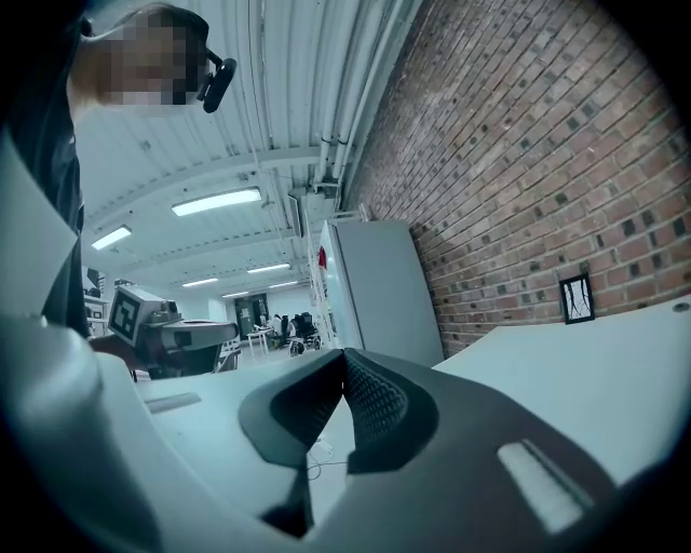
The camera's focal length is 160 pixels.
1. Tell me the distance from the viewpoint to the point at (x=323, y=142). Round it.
52 inches
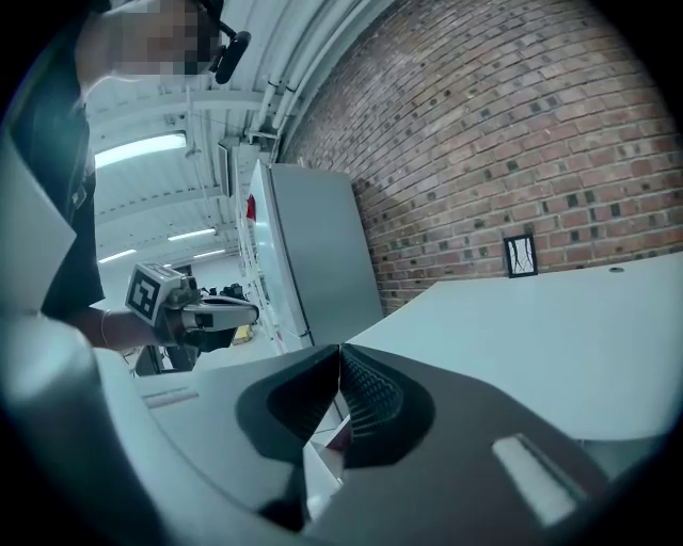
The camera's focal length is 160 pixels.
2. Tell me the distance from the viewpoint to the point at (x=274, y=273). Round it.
30 inches
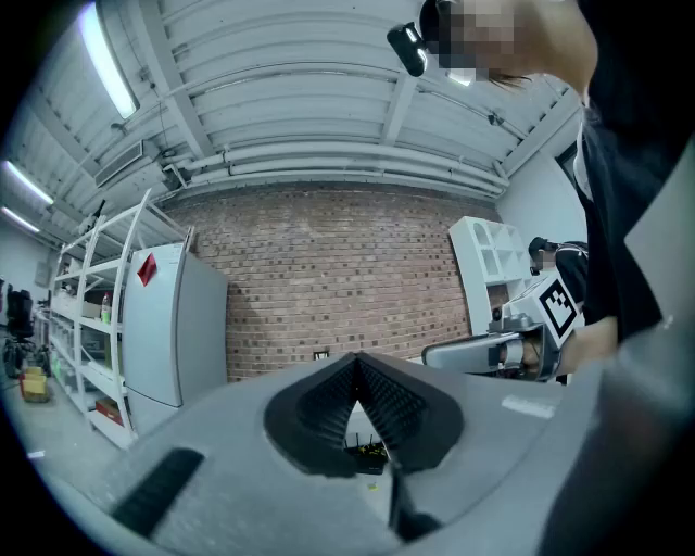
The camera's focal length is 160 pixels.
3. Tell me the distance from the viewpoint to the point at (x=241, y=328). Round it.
44 inches
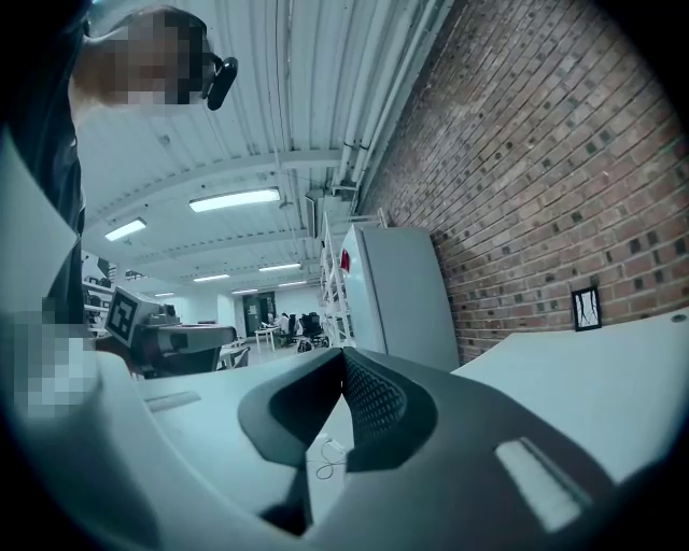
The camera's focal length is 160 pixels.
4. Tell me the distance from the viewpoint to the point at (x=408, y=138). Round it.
43 inches
